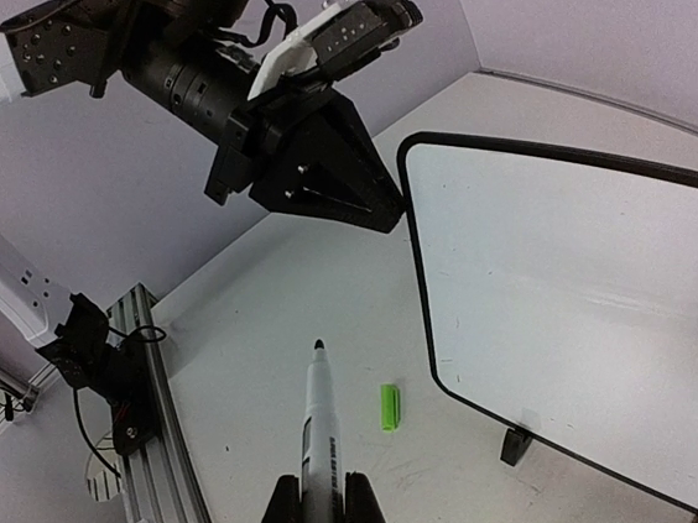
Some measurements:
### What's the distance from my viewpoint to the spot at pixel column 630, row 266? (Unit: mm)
Roughly 164 mm

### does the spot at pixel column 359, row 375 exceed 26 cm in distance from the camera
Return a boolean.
True

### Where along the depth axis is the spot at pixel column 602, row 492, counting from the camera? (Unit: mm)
Roughly 236 mm

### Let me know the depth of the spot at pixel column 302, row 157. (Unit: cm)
Roughly 23.5 cm

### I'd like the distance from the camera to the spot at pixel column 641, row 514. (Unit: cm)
Roughly 21.1 cm

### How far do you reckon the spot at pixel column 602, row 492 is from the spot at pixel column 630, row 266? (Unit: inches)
Roughly 7.3 in

